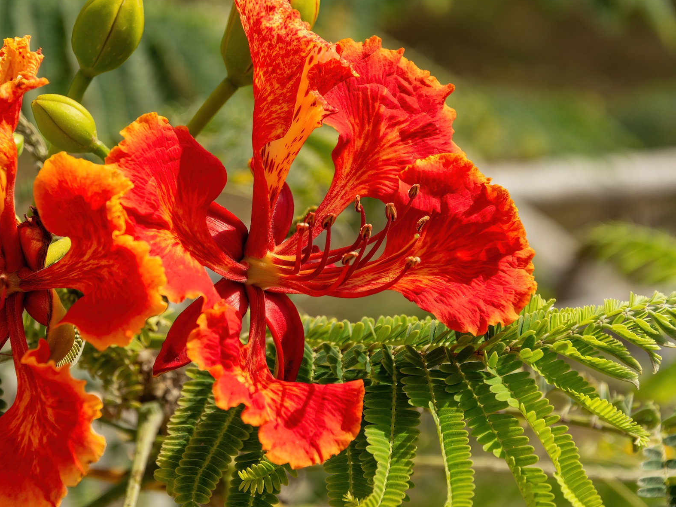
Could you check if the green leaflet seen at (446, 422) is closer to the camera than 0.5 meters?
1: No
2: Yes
2: Yes
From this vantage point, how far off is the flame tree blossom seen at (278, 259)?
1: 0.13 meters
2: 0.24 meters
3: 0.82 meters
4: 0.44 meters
2: 0.24 meters
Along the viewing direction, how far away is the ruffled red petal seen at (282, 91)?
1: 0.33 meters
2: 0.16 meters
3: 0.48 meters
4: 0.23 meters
4: 0.23 meters
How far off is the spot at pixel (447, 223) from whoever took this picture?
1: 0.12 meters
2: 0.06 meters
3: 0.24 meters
3: 0.24 meters
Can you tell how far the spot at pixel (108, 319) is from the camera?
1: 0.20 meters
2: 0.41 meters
1: 0.20 meters
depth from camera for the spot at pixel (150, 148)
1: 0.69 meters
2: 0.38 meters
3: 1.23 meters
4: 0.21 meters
4: 0.21 meters
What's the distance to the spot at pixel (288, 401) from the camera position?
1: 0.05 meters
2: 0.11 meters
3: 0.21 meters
3: 0.21 meters
